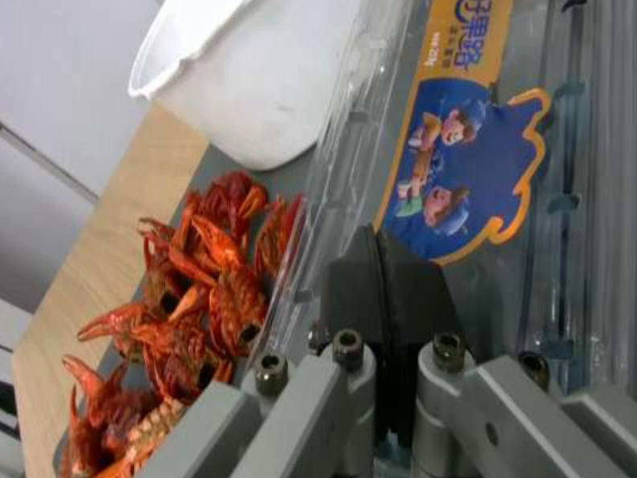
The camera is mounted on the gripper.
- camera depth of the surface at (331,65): 23.9 centimetres
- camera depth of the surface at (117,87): 101.4 centimetres
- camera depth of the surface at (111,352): 36.4 centimetres
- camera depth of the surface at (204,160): 41.2 centimetres
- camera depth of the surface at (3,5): 87.3 centimetres
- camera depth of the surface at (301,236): 22.1 centimetres
